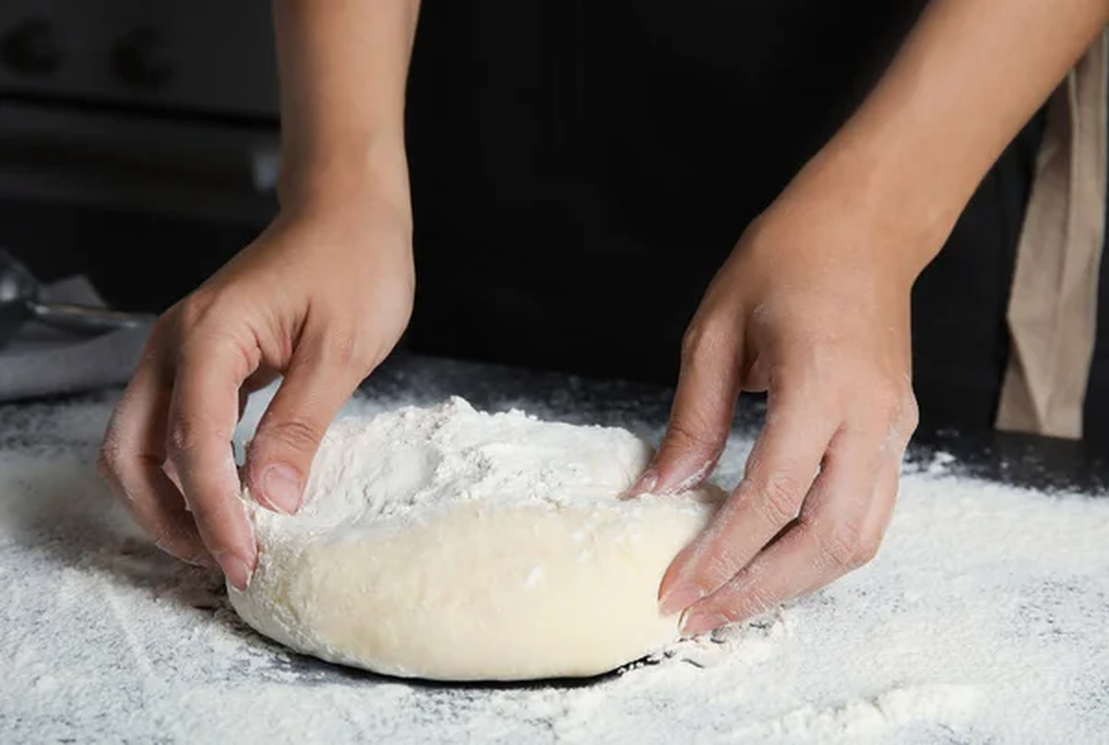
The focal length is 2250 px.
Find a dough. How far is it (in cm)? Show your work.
Pixel: (472, 549)
Edges: (228, 590), (705, 524)
Span in pixels = sqrt((705 - 228)**2 + (590 - 524)**2) = 482 px
Actual span ~ 18.5 cm
Distance = focal length * actual span / span in pixels = 2250 * 18.5 / 482 = 86.4 cm
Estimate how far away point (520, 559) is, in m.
0.857
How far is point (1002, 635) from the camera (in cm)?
91.2
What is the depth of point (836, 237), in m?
0.921
